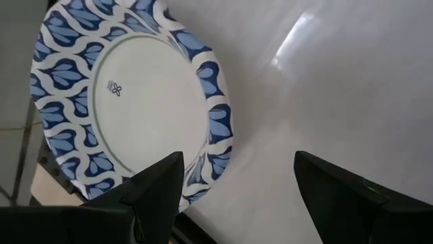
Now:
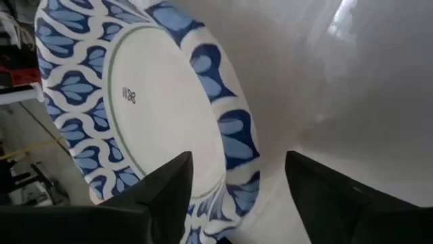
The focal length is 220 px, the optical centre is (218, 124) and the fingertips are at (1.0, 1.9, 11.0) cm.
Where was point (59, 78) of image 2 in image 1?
[53, 63]
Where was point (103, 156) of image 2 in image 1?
[78, 140]
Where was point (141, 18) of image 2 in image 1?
[150, 31]
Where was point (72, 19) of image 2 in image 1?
[88, 18]
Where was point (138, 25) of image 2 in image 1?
[142, 34]
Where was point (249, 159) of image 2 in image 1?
[227, 137]
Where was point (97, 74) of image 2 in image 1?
[88, 66]
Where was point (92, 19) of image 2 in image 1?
[104, 22]
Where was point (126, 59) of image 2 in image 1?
[119, 58]
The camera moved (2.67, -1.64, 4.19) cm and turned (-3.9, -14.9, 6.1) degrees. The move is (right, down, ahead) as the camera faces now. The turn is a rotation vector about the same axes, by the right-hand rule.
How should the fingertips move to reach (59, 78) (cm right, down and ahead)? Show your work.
In image 1: (53, 63)
Lens distortion: small
With the camera's turn undone = (53, 63) rotated by (3.9, 14.9, -6.1) degrees = (122, 69)
Parallax in x = 122 - 59 = 63 px
Pixels from centre = 122 - 218 = -96 px
Depth = (focal length × move right - pixels from centre × move ahead) / parallax = (220 × 2.67 - (-96) × 4.19) / 63 = (587.4 - (-402.24)) / 63 = 989.64 / 63 = 15.7 cm
Right of the camera ≈ -11.5 cm
Down from the camera ≈ -3.3 cm
Offset = (right, down, depth) - fingertips = (-11.5, -3.3, 15.7) - (1.0, 1.9, 11.0) = (-12.5, -5.2, 4.7) cm
Between the fingers? no
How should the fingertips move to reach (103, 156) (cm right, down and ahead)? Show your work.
In image 1: (78, 140)
Lens distortion: small
With the camera's turn undone = (78, 140) rotated by (3.9, 14.9, -6.1) degrees = (150, 134)
Parallax in x = 150 - 103 = 47 px
Pixels from centre = 150 - 218 = -68 px
Depth = (focal length × move right - pixels from centre × move ahead) / parallax = (220 × 2.67 - (-68) × 4.19) / 47 = (587.4 - (-284.92)) / 47 = 872.32 / 47 = 18.6 cm
Right of the camera = (x - centre x) × depth / focal length = (103 - 218) × 18.6 / 220 = -9.7 cm
Down from the camera = (y - centre y) × depth / focal length = (156 - 124) × 18.6 / 220 = 2.7 cm
Offset = (right, down, depth) - fingertips = (-9.7, 2.7, 18.6) - (1.0, 1.9, 11.0) = (-10.7, 0.8, 7.6) cm
Between the fingers? no
